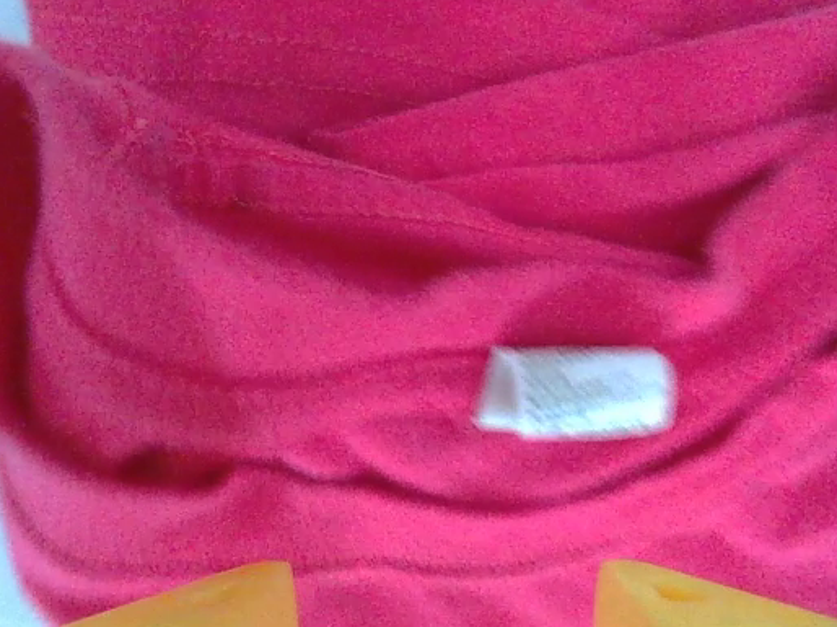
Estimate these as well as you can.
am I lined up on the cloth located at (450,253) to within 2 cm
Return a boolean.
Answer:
false
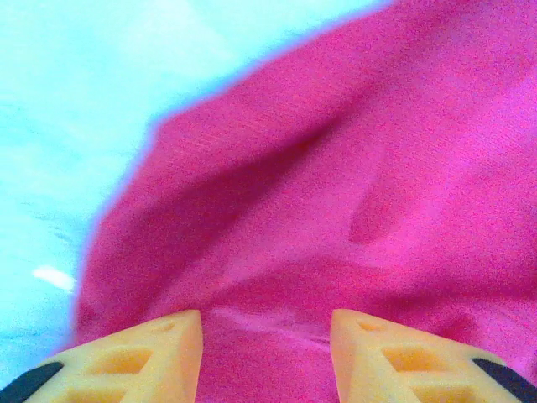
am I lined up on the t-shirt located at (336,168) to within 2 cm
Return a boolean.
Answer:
false
